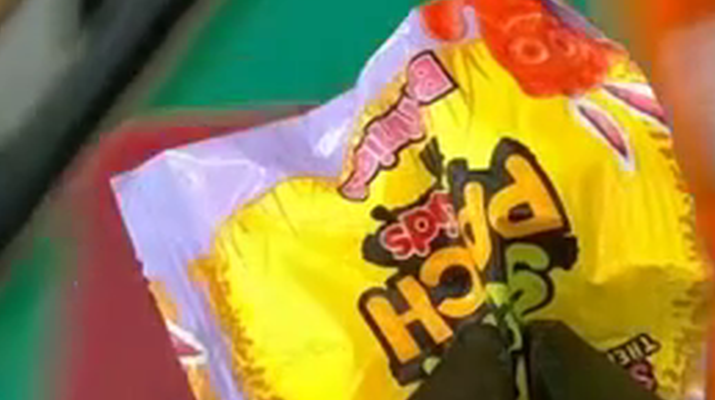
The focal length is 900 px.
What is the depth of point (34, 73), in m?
0.376
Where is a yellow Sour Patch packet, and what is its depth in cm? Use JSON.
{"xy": [462, 200], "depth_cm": 10.8}
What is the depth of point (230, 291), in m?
0.119
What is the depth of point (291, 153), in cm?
11.9
